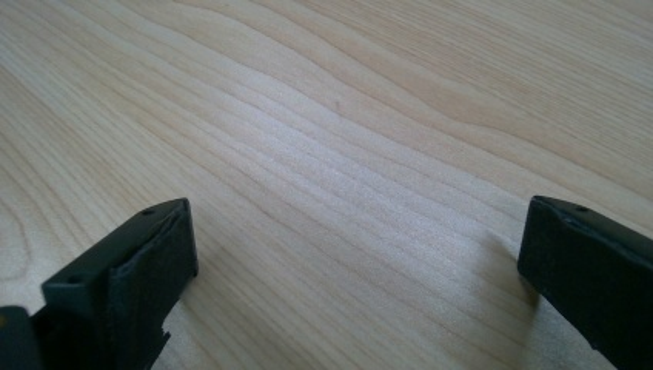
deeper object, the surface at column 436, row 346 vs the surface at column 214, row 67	The surface at column 214, row 67
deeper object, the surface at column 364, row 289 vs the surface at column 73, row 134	The surface at column 73, row 134
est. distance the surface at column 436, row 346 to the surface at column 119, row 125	12.6 centimeters
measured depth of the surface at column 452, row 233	10.2 centimeters
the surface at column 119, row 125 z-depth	12.0 centimeters
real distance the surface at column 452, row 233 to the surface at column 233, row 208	6.8 centimeters
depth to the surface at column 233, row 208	10.5 centimeters
